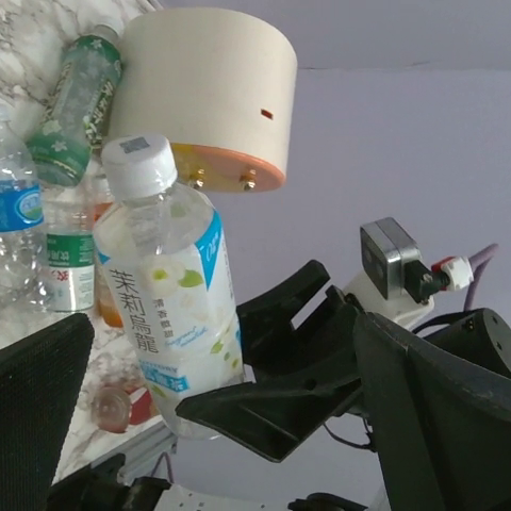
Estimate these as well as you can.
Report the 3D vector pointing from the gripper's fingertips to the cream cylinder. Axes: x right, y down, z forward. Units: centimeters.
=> (-3.5, -21.0, 37.6)
